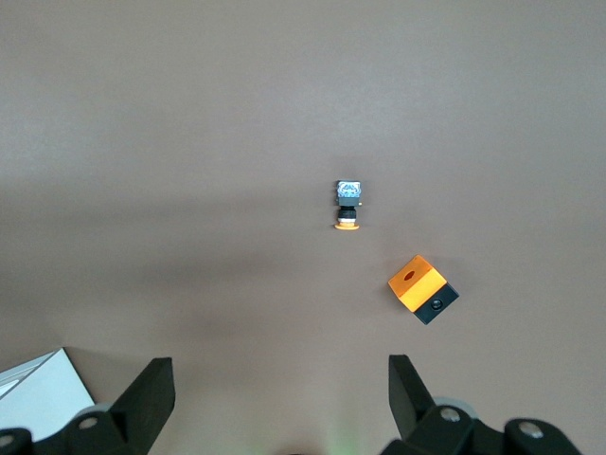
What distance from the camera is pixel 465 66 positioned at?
1.854ft

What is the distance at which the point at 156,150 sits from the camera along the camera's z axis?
0.583 metres

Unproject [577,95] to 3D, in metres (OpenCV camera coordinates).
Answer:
(0.432, -0.213, 0.577)

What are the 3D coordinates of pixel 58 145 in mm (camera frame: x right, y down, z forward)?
(-394, -133, 578)

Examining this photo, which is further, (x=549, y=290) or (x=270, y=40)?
(x=549, y=290)

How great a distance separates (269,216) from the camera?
0.610 m

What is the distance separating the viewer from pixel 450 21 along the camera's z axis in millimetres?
550

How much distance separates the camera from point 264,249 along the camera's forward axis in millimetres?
622

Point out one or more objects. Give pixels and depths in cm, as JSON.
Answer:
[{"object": "orange-capped button", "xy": [347, 204], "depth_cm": 58.4}, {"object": "orange cube", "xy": [420, 288], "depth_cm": 56.4}]

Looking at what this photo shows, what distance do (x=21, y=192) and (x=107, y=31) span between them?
294 millimetres

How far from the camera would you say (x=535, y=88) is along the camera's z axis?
0.574 metres

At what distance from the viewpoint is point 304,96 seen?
570 millimetres

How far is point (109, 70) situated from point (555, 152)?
0.721m

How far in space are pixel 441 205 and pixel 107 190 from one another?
1.811ft

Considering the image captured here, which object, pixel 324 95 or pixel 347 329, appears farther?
pixel 347 329

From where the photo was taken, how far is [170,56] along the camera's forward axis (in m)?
0.554

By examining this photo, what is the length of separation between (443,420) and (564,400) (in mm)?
802
